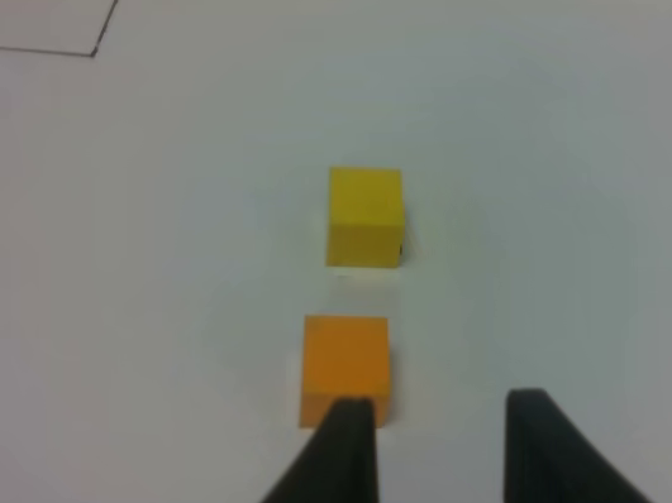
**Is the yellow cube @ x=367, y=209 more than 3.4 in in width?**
No

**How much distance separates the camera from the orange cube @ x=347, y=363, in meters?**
0.354 m

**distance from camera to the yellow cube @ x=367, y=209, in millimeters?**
407 mm

